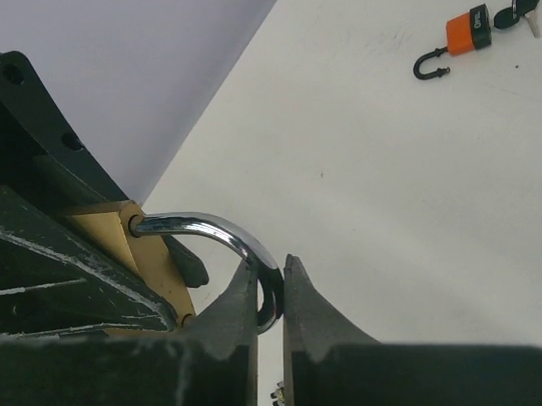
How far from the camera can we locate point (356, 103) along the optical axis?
510mm

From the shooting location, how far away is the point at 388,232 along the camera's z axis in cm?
42.4

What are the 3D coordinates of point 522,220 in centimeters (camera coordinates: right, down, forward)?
(23.1, 1.6, 35.3)

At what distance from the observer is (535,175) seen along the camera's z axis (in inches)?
14.17

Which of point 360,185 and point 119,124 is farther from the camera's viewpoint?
point 119,124

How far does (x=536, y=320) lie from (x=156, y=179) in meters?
0.66

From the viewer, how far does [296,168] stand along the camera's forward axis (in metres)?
0.53

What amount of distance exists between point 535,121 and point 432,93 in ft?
0.37

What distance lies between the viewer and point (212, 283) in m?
0.55

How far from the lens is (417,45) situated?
0.49 m

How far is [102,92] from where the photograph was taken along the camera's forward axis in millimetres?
649

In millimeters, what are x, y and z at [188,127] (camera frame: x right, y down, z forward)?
(-161, -148, 776)

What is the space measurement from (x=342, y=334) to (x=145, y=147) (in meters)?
0.72

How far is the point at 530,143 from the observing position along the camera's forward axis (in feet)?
1.22

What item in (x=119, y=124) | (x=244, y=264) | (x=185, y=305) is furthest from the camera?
(x=119, y=124)

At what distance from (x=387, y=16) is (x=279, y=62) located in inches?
6.90

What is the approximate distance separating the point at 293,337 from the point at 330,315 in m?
0.01

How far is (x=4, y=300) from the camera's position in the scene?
0.501 ft

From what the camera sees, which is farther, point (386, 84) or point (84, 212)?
point (386, 84)

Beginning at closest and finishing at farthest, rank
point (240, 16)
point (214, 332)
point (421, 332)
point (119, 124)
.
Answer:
point (214, 332) → point (421, 332) → point (119, 124) → point (240, 16)

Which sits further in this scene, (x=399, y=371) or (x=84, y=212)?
(x=84, y=212)

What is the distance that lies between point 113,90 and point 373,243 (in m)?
0.50

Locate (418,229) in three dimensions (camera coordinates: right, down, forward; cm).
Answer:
(15.4, 2.8, 40.6)
